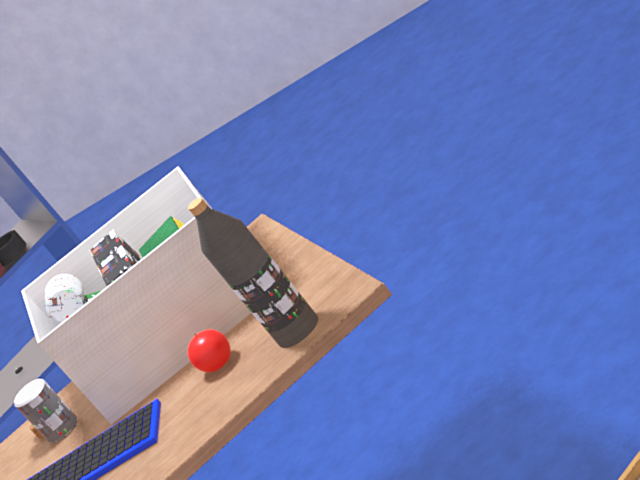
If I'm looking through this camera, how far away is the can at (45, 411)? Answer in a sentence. It's about 11ft away.
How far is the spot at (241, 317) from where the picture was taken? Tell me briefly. Roughly 11ft.
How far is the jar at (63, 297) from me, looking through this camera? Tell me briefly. Looks like 11ft.
